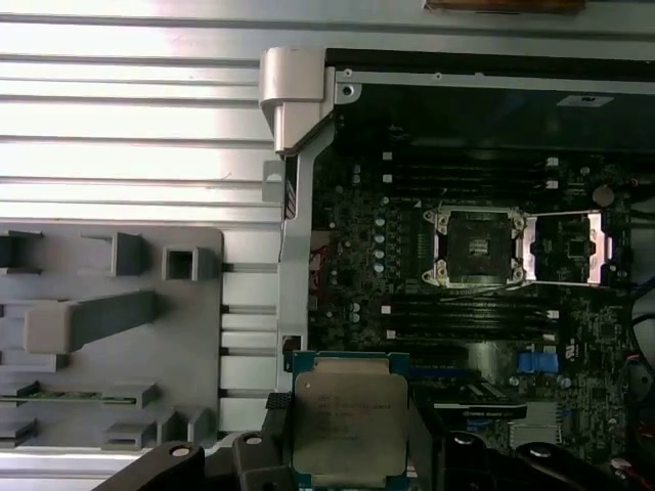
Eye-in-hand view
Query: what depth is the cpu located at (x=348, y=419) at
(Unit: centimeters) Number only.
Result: 15.1
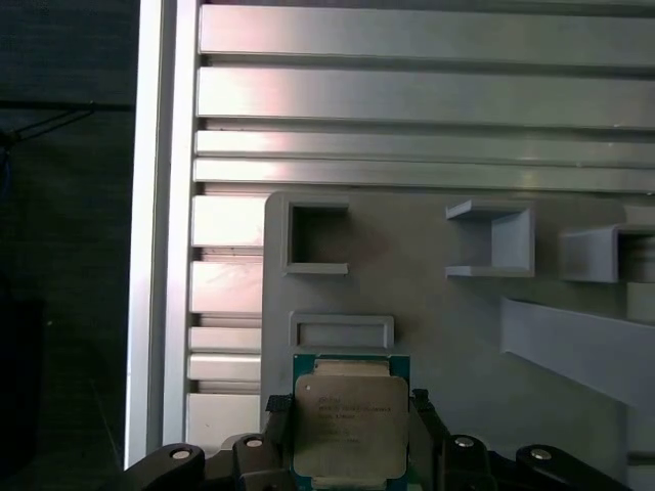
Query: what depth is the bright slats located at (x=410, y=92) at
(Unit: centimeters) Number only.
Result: 25.1
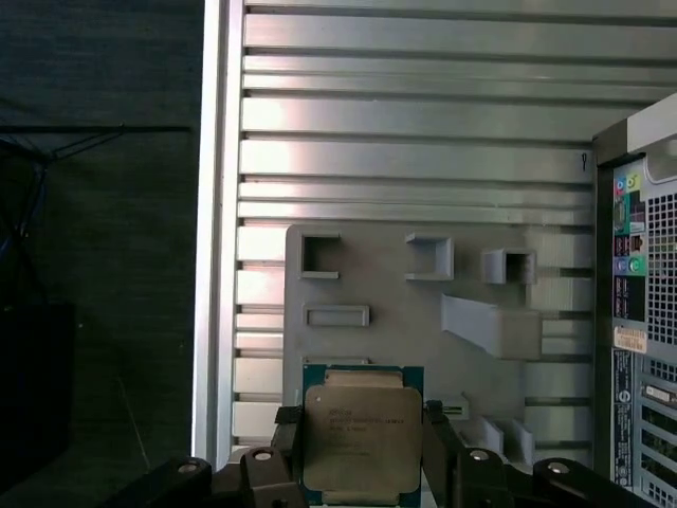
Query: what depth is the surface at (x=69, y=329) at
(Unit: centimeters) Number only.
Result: 121.3
